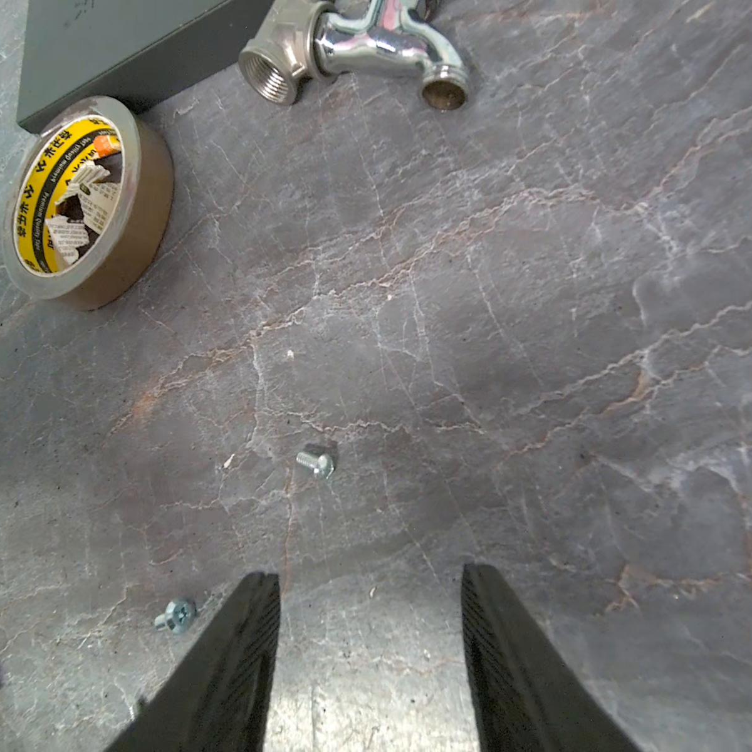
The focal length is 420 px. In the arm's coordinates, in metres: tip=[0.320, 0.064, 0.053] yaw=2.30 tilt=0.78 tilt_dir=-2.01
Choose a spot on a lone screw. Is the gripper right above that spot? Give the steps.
Lone screw: pixel (316, 464)
Where the gripper would land: (422, 565)
Error right in the image ≈ -0.037 m
Error up in the image ≈ 0.029 m
Image right, in the arm's axes = (cos(yaw), sin(yaw)) = (cos(2.30), sin(2.30)) = (-0.666, 0.746)
Image up, in the arm's axes = (-sin(yaw), cos(yaw)) = (-0.746, -0.666)
Move = error right · image right + error up · image up = -0.037 · (-0.666, 0.746) + 0.029 · (-0.746, -0.666) = (0.003, -0.047) m
New position = tip + move = (0.320, 0.064) + (0.003, -0.047) = (0.323, 0.017) m
Length of the move = √(0.003² + (-0.047)²) = 0.047 m
Lined up (within 0.02 m)? 0.047 ≥ 0.02, so no
